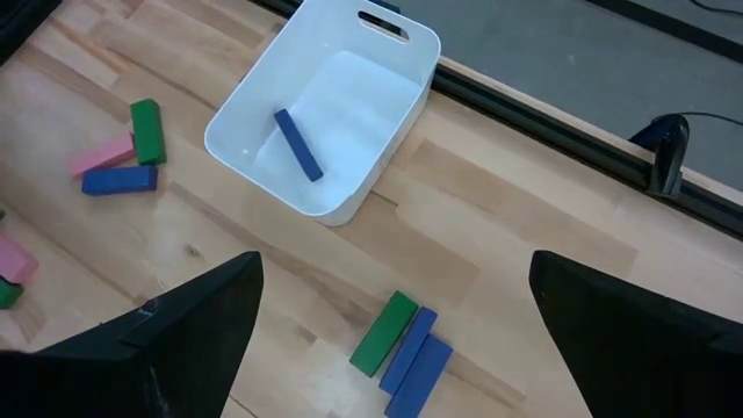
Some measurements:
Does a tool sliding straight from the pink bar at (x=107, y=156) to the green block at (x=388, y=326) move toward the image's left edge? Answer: no
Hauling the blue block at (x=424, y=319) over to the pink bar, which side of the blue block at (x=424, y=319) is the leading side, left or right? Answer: left
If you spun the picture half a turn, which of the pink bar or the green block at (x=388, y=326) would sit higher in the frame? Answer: the green block
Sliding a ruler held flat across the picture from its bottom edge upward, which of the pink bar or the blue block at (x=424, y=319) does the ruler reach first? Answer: the blue block
